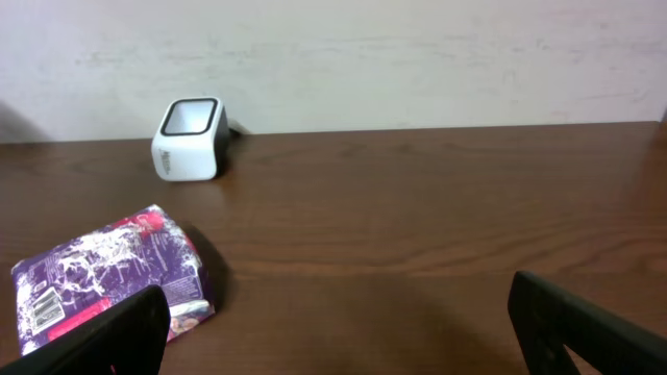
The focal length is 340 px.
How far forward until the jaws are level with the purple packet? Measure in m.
0.137
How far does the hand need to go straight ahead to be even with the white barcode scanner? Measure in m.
0.358
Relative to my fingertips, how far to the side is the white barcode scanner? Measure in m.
left by 0.187
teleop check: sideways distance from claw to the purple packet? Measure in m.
left by 0.148
